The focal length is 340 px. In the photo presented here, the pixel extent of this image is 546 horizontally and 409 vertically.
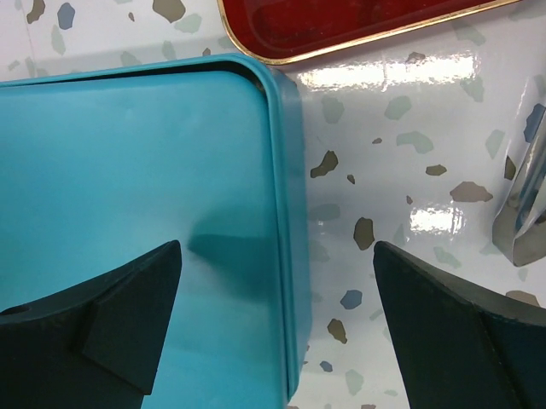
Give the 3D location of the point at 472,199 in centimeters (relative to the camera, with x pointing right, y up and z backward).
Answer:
(10.6, 0.5, -18.3)

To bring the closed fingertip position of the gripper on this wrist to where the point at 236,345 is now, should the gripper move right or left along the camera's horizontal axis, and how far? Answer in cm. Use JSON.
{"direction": "left", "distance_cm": 1.9}

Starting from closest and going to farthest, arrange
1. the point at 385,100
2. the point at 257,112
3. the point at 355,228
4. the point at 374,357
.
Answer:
the point at 257,112 → the point at 385,100 → the point at 355,228 → the point at 374,357

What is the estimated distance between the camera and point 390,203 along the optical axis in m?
0.193

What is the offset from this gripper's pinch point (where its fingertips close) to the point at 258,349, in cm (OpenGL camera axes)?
(-0.9, -4.7, -0.6)

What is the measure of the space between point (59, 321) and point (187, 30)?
0.585ft

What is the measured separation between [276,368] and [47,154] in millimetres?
146

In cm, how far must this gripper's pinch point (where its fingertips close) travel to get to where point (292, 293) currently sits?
2.2

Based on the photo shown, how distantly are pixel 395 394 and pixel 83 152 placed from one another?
239 mm

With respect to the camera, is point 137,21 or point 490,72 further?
point 137,21

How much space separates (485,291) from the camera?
0.290 ft

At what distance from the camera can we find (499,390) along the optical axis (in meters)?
0.067

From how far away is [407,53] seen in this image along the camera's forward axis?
171 mm

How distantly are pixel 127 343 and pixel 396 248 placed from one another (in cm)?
10.0

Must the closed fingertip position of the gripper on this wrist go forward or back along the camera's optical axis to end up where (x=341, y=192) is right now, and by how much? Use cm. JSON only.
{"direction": "forward", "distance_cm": 4.9}

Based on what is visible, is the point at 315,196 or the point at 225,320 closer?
the point at 225,320

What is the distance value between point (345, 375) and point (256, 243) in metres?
0.147

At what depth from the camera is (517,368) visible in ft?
0.198

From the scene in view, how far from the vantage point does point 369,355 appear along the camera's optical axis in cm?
22.4

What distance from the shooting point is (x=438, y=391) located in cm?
9.0

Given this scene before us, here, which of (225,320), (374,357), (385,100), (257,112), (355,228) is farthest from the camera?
(374,357)

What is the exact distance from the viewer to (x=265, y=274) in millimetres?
145

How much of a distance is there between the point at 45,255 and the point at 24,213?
0.023m

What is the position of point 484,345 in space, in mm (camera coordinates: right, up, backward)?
(43, -28, -70)

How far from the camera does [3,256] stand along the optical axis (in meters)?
0.177

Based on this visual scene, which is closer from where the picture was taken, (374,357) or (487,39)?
(487,39)

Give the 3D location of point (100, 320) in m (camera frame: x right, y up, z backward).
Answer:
(-0.045, -0.028, -0.083)
